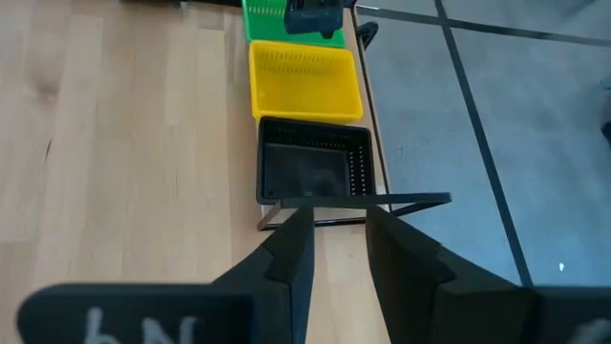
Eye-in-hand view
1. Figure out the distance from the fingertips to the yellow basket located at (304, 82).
42.8 centimetres
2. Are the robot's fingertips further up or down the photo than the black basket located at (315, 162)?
down
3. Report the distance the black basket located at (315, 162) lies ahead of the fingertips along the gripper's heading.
34.9 centimetres
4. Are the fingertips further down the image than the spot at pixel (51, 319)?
no
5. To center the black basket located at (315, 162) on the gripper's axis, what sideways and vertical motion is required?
0.7 centimetres right, then 10.1 centimetres down
